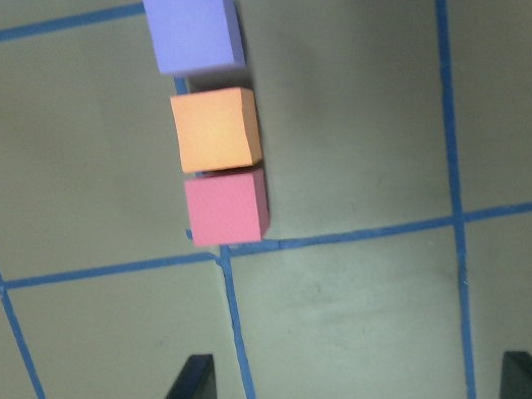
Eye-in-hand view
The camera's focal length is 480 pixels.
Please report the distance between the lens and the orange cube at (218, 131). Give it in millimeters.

384 millimeters, roughly.

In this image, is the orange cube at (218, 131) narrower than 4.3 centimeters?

nope

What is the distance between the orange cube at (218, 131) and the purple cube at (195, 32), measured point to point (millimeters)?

~75 millimeters

